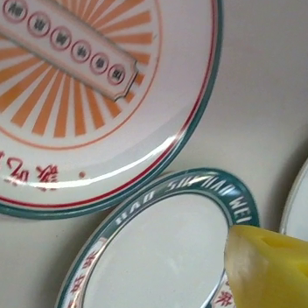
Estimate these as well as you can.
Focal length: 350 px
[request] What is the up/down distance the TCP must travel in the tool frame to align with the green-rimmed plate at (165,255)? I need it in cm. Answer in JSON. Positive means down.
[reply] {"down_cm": 12.9}
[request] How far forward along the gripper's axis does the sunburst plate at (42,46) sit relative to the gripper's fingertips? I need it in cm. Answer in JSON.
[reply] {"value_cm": 9.3}
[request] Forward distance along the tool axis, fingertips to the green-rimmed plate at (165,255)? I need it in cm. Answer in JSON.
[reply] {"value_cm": 11.3}
